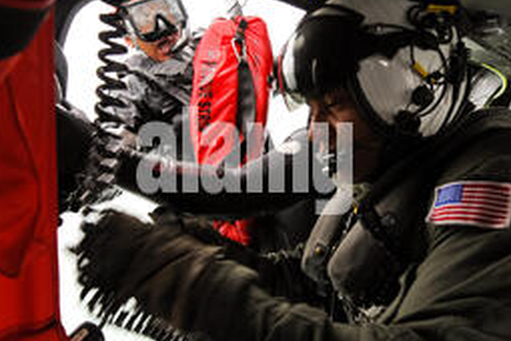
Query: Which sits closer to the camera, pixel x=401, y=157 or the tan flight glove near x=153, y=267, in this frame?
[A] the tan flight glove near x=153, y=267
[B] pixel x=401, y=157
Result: A
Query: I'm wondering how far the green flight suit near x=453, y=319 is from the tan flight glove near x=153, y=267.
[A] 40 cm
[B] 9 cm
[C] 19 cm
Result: A
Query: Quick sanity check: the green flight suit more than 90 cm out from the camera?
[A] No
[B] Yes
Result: A
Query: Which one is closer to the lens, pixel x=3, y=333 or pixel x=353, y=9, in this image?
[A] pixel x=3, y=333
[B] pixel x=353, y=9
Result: A
